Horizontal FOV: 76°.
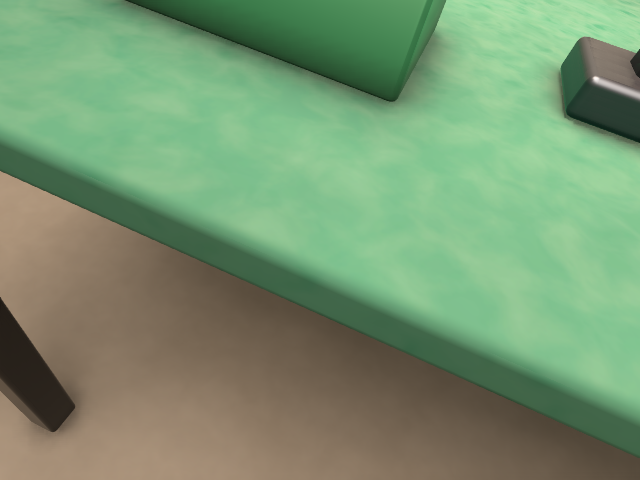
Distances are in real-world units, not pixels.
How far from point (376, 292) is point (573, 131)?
34.6 centimetres

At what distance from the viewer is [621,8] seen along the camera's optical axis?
89.3cm

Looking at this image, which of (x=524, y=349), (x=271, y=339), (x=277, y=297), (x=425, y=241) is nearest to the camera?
(x=524, y=349)

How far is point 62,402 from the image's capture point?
77.3 centimetres

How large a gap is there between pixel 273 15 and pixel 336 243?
0.253 metres

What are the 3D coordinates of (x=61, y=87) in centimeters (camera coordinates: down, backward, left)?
(-11.8, -31.5, 20.0)

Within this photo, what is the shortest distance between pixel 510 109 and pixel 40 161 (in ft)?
1.458

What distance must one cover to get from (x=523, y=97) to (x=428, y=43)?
0.142 meters

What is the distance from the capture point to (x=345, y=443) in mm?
891

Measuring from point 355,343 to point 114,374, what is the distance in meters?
0.569

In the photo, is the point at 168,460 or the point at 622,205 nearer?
the point at 622,205

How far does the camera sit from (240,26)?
40.4cm

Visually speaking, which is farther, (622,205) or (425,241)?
(622,205)

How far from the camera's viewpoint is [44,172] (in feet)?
0.924

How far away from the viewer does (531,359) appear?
237 mm

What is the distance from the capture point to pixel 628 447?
250 mm

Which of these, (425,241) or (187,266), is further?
(187,266)

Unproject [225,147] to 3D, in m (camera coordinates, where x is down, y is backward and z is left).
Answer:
(-0.070, -0.307, 0.071)

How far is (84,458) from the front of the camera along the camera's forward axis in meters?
0.779

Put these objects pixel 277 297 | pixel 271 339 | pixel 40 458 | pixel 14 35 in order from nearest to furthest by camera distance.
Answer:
pixel 14 35 < pixel 40 458 < pixel 271 339 < pixel 277 297

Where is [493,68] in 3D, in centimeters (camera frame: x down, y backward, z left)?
(-21.8, -51.6, -22.1)

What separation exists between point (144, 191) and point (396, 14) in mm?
255

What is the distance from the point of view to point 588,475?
95.2 cm
